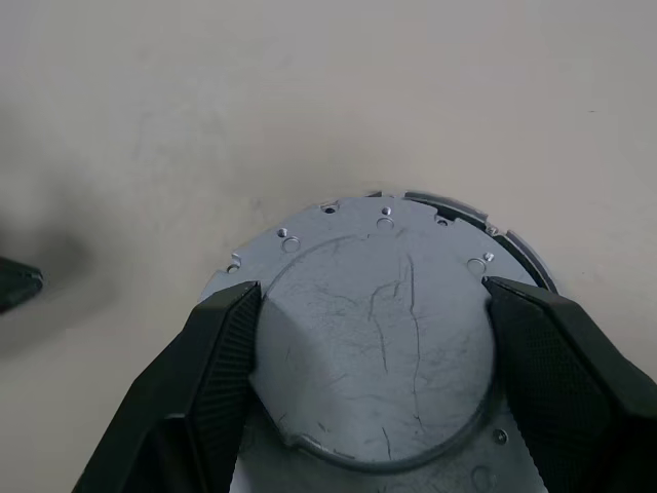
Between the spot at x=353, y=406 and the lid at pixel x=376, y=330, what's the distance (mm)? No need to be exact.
17
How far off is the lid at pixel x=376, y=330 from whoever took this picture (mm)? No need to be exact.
90
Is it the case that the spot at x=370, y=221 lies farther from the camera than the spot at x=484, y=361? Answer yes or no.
Yes
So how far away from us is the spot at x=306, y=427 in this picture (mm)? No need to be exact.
80
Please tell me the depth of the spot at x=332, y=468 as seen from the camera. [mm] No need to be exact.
77
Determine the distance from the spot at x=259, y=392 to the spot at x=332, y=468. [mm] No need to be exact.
21
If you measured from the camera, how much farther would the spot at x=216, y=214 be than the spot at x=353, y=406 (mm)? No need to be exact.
93
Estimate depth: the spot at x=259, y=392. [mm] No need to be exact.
85
